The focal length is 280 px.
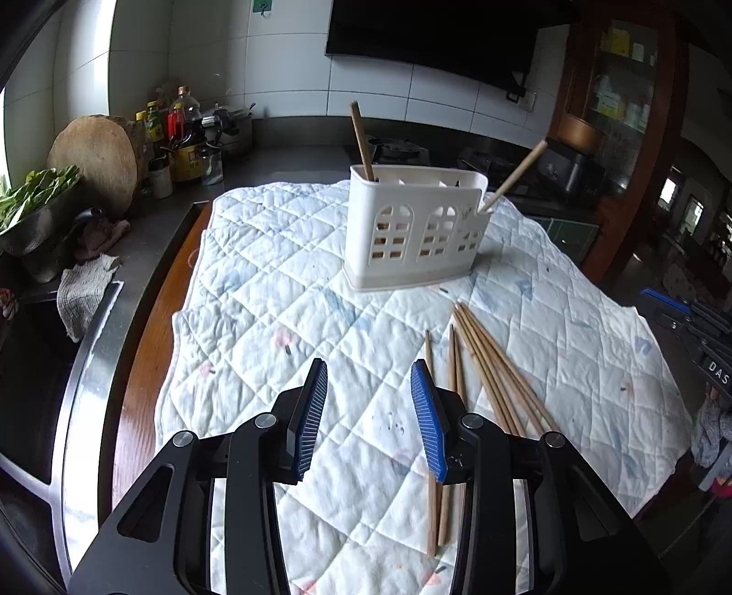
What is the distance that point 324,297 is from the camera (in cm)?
33.9

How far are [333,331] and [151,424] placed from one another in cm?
22.3

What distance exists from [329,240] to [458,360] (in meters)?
0.264

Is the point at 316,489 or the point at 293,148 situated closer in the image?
the point at 316,489

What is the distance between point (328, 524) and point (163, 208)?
2.300 feet

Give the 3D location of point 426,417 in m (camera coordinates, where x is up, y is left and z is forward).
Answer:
(-0.040, -0.020, 0.087)

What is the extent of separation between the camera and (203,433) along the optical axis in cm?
20.0

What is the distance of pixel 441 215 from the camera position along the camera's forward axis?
306 millimetres

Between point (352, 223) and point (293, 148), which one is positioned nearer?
point (352, 223)

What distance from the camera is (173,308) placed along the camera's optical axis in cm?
30.9

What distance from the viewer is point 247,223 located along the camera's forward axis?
45.4cm

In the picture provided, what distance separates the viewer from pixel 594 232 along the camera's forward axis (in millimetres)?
951

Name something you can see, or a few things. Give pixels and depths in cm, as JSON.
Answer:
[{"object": "white utensil holder", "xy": [412, 233], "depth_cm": 31.1}, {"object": "quilted cloth", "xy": [284, 292], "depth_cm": 33.9}, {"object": "loose chopsticks", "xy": [495, 366], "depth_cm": 28.4}]

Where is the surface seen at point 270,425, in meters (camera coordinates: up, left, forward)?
(-0.037, 0.028, 0.073)

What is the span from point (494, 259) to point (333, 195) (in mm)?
344

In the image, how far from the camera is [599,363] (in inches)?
11.81

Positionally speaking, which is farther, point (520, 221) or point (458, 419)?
point (520, 221)

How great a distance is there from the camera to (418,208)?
0.949 ft
